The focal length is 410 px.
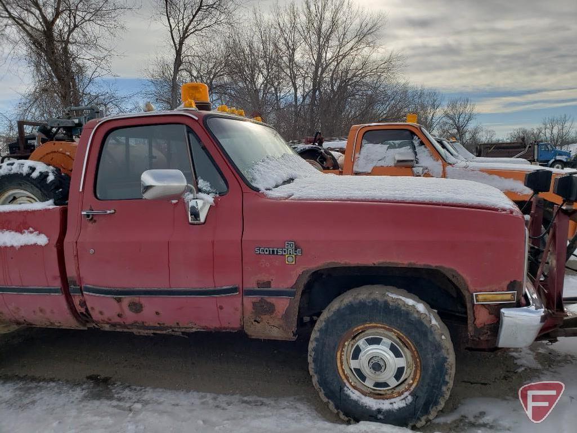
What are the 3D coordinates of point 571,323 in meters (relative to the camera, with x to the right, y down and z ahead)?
(1.91, 0.72, 2.77)

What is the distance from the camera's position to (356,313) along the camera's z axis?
2529mm

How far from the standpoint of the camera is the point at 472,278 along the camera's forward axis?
94.0 inches

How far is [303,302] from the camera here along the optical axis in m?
2.83

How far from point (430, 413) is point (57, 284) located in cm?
268

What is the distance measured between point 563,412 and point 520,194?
10.5ft

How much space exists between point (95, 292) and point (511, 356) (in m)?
3.34

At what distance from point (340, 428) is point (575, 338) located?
2.51m

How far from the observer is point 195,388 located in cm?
310

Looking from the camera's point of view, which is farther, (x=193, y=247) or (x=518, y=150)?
(x=518, y=150)

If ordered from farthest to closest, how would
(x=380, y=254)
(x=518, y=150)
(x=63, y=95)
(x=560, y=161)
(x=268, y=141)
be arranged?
(x=560, y=161), (x=518, y=150), (x=63, y=95), (x=268, y=141), (x=380, y=254)

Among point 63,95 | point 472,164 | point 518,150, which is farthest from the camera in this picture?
point 518,150

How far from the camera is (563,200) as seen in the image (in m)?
2.61

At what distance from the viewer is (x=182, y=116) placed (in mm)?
2877

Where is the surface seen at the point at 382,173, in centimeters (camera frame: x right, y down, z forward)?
(140, -64, 612)

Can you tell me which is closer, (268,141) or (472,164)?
(268,141)

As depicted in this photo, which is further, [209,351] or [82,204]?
[209,351]

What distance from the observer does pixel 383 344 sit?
251 cm

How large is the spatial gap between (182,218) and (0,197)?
193 cm

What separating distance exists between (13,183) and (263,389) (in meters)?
2.67

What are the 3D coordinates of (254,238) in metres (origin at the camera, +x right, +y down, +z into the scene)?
(-0.22, 0.14, 2.59)

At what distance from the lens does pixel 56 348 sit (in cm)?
387

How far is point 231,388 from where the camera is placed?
3102 millimetres
